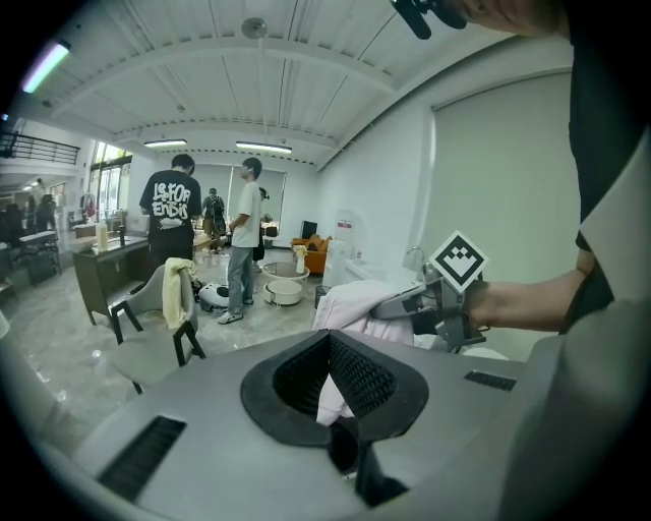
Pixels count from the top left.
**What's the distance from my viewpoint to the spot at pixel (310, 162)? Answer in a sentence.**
That's 4.7 m.

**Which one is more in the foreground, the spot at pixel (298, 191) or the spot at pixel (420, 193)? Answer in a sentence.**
The spot at pixel (420, 193) is the nearer one.

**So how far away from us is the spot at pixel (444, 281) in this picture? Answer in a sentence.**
The camera is 0.2 m from the spot at pixel (444, 281).

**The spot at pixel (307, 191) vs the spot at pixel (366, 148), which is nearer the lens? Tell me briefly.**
The spot at pixel (366, 148), it seems.

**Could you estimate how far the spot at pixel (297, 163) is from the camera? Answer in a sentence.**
I'd estimate 4.7 m.

